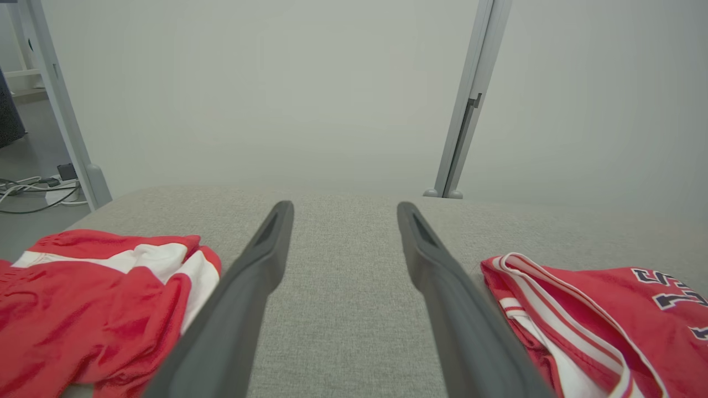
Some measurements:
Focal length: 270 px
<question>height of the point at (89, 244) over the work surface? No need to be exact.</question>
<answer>About 2 cm.</answer>
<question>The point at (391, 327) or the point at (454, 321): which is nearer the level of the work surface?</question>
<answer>The point at (391, 327).</answer>
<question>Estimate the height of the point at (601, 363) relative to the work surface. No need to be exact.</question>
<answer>About 2 cm.</answer>
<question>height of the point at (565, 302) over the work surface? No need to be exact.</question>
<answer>About 3 cm.</answer>
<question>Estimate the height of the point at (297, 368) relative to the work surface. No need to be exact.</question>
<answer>About 0 cm.</answer>
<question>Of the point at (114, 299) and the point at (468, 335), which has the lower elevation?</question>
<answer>The point at (114, 299).</answer>
